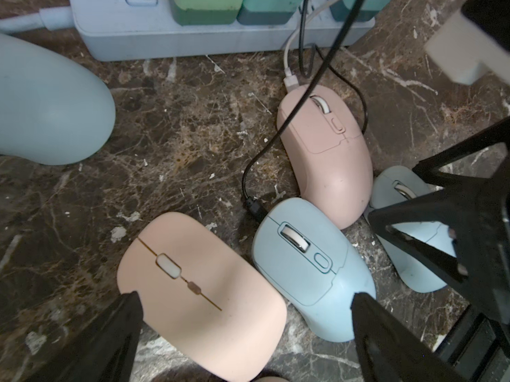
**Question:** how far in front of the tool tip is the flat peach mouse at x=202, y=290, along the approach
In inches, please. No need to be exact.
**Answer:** 1 inch.

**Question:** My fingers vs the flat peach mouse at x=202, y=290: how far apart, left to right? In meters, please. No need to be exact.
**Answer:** 0.02 meters left.

